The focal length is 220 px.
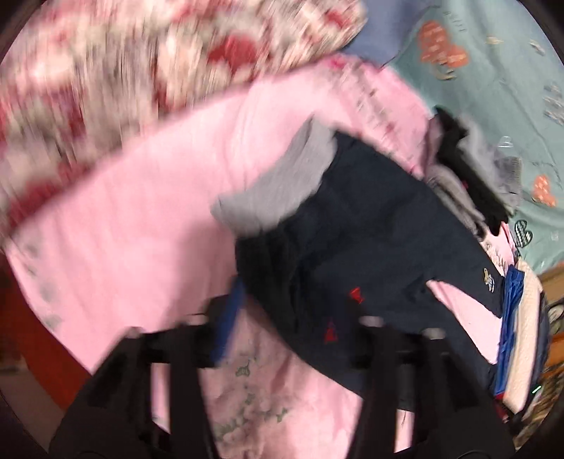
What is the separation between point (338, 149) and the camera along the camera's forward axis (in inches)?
10.00

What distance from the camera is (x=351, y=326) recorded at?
0.254 feet

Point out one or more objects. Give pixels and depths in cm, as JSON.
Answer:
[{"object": "pants", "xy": [353, 229], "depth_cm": 20.3}]

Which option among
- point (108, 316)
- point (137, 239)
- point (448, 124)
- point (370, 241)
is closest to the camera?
point (108, 316)

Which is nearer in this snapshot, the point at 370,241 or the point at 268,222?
the point at 268,222

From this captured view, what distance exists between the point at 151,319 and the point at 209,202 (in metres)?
0.098

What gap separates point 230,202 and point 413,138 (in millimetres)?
404

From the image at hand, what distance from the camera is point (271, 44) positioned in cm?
22.2

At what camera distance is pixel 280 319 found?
133mm

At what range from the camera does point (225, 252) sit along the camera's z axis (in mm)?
150

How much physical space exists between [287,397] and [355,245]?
0.143 m

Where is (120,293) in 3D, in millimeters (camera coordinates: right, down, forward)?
(-100, 43, 102)

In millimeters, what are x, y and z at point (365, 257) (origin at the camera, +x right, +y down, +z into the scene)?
(78, 31, 190)

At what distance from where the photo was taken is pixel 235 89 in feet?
0.760

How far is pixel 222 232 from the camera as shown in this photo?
15.7 centimetres

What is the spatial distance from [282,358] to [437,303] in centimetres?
21.3

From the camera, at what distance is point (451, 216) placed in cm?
26.0

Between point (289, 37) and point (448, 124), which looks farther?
point (448, 124)
